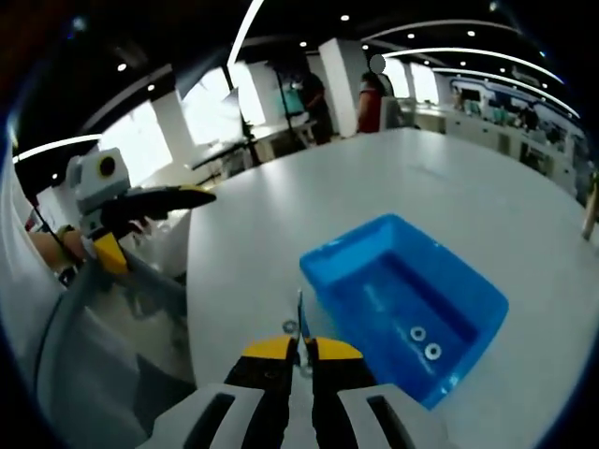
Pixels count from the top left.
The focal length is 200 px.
Prompt: Which one is deeper in the image, point (341, 74) or point (425, 224)?
Response: point (341, 74)

Prompt: Roughly how far is point (467, 299) from point (341, 74) in the actual scene?
Response: 393.9 centimeters

Prompt: Point (343, 203) farther than point (232, 360) by?
Response: 19.5 centimeters

Prompt: nearer the camera? point (467, 299) or point (209, 239)
Response: point (467, 299)

Prompt: Could you estimate how far point (295, 101) is from the camera?
Response: 154.0 centimeters

Prompt: How distant is point (295, 101) from point (425, 224)?
Response: 182.2 centimeters

